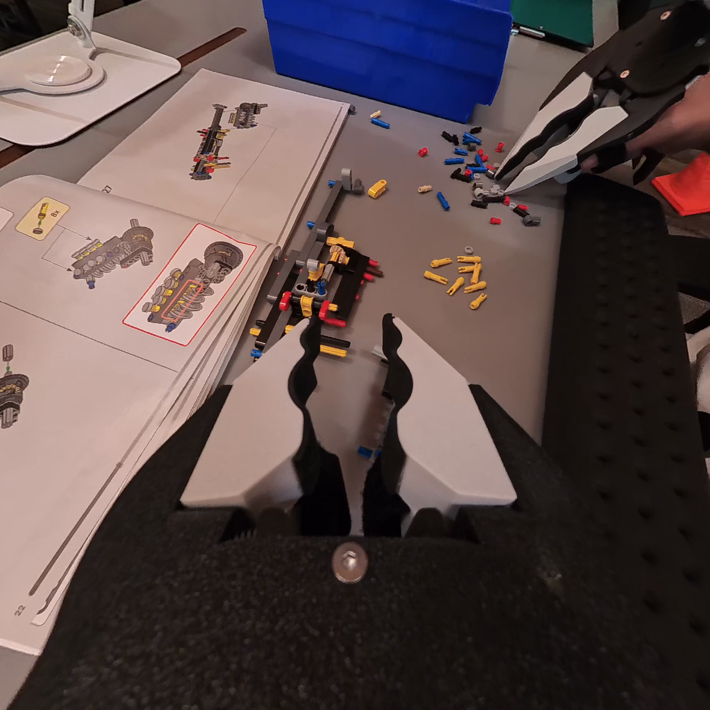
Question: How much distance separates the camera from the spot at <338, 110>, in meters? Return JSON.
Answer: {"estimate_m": 0.365}

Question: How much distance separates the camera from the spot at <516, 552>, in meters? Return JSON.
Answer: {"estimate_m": 0.055}

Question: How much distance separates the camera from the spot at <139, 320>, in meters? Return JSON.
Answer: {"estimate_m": 0.206}

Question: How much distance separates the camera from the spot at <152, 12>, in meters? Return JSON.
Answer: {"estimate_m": 0.446}

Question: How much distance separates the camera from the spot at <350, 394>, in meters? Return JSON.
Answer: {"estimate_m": 0.205}

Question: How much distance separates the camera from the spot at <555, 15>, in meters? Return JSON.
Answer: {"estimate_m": 0.622}

